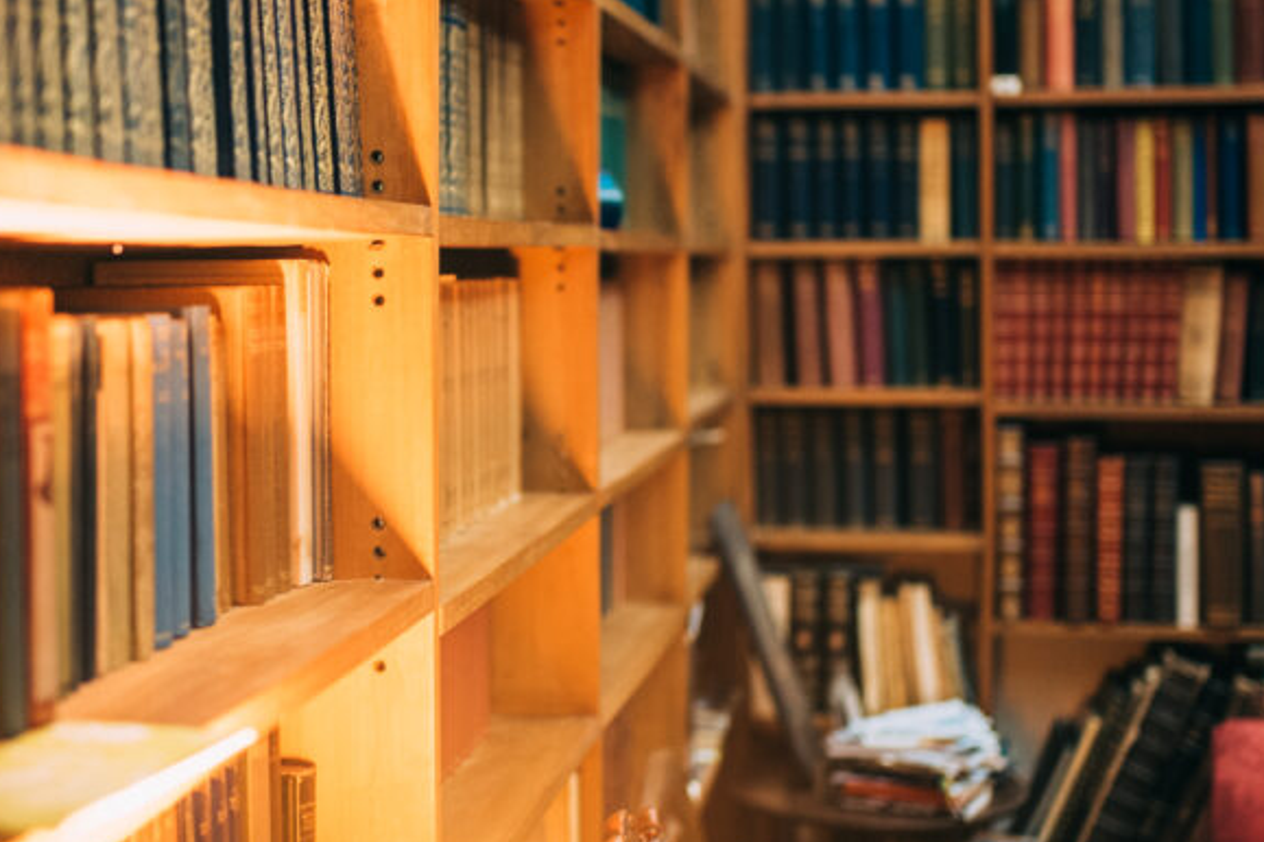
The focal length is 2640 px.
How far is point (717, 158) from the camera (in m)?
3.916
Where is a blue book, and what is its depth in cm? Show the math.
Position in the image: (201, 472)
Edge pixels: (199, 304), (204, 624)
Span in the image = √((204 − 199)² + (624 − 304)²) = 320 px
Physical span ≈ 19.5 cm
Distance = focal length × physical span ÷ span in the image = 2640 × 19.5 ÷ 320 = 160.9 cm
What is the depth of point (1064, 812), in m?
3.767
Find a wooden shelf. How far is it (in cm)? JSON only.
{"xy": [164, 208], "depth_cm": 136.5}
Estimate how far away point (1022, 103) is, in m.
3.893
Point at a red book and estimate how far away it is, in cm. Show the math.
Position in the image: (1040, 528)
Edge pixels: (1038, 618), (1040, 441)
Span in the image = √((1040 − 1038)² + (618 − 441)²) = 177 px
Physical span ≈ 26.3 cm
Distance = focal length × physical span ÷ span in the image = 2640 × 26.3 ÷ 177 = 392.3 cm
